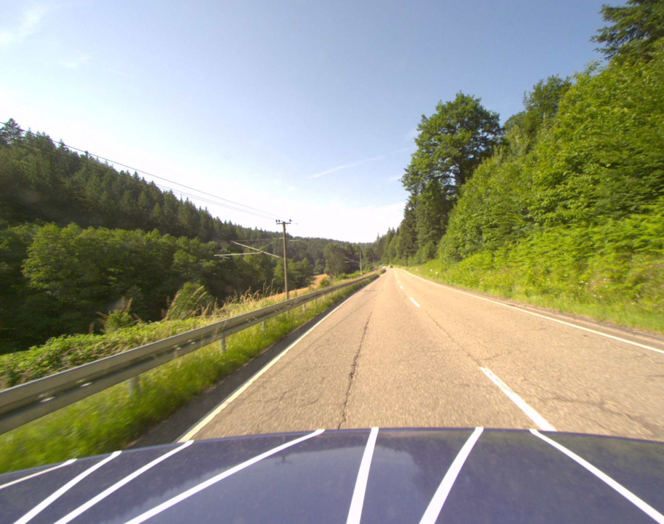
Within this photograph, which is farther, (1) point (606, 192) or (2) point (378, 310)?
(2) point (378, 310)

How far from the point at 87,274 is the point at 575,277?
8700 centimetres

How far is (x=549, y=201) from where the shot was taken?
1165 centimetres

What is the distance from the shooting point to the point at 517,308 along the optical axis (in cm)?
1131

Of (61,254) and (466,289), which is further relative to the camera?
(61,254)

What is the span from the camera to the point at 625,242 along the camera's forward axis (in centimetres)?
796

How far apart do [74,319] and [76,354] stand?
67.4m

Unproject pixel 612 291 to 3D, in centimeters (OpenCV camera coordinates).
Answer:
(746, 78, 714)

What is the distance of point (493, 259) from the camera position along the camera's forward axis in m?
20.4

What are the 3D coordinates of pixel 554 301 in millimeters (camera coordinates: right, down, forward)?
(7722, 1372, 9615)

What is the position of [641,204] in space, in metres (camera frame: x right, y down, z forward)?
(9.20, -1.71, 7.97)

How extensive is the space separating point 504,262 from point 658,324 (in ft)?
38.6

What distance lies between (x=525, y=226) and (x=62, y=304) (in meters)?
83.9

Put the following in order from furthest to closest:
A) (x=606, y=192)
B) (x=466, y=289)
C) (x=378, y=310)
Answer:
(x=466, y=289) > (x=378, y=310) > (x=606, y=192)

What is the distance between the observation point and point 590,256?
942 centimetres

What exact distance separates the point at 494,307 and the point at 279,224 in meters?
16.1

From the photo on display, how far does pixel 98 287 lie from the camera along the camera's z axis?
74670mm

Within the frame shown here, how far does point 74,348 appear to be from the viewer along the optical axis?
684 inches

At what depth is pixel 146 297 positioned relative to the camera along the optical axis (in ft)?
285

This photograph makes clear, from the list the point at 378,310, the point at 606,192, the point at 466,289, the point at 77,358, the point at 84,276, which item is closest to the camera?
the point at 606,192

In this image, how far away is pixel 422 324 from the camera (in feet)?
30.0

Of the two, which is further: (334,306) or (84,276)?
(84,276)

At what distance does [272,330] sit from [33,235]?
100210 mm
